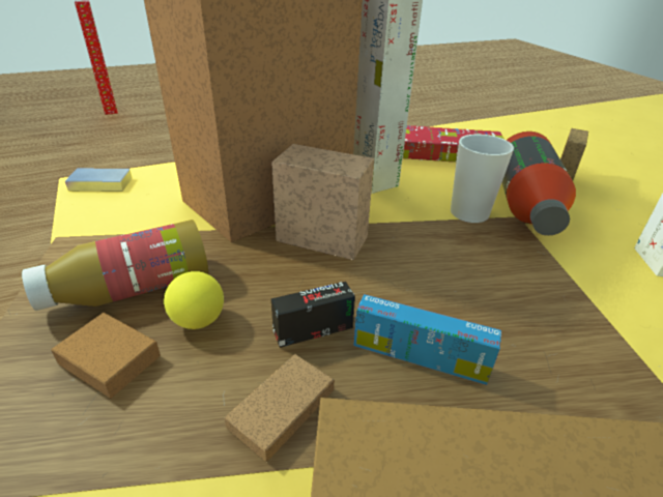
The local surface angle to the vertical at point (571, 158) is 0 deg.
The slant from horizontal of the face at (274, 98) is 90 deg.
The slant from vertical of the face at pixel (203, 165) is 0 deg.
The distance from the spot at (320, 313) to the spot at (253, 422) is 3 in.
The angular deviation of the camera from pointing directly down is 54 deg.
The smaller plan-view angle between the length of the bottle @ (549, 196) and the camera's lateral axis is 80 deg.
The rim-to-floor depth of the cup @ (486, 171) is 3 in.
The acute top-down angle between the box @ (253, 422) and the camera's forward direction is 37 deg.
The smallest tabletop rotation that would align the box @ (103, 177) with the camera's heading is 87 deg.
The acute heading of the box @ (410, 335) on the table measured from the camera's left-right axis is 20 deg.
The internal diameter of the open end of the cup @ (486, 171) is 2 in.
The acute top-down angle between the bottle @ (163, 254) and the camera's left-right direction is 28 deg.
